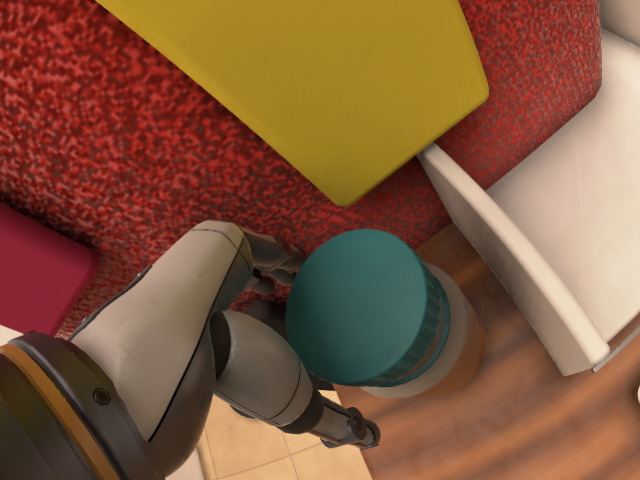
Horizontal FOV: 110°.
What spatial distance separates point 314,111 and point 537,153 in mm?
248

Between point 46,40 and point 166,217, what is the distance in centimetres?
12.9

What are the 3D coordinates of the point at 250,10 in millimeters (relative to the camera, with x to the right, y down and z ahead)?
(-28, -91, 108)

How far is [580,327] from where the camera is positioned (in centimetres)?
11.1

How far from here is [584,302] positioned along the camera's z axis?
7.89 inches

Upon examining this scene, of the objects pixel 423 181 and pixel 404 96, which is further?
pixel 423 181

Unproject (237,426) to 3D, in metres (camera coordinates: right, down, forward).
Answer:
(-0.349, 0.788, 1.221)

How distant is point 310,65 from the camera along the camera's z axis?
0.441 ft

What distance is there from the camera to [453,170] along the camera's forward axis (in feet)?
0.60

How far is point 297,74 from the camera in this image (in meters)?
0.14

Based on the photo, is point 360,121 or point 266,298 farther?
point 266,298

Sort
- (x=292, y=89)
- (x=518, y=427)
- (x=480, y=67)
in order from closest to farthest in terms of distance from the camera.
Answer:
(x=292, y=89)
(x=480, y=67)
(x=518, y=427)

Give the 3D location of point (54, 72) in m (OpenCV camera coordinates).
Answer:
(-0.127, -0.080, 0.108)

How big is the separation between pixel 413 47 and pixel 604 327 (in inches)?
9.47

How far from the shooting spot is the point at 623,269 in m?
0.19

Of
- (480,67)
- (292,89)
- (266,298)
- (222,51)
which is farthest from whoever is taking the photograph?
(266,298)

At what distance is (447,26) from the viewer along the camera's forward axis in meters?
0.14

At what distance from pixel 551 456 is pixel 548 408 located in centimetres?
4.0

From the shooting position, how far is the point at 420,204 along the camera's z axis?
10.70 inches

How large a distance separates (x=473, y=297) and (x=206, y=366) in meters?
0.25

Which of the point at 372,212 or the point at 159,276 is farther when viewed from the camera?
the point at 372,212

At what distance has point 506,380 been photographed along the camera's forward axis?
0.726ft

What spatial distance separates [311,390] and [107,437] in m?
0.08
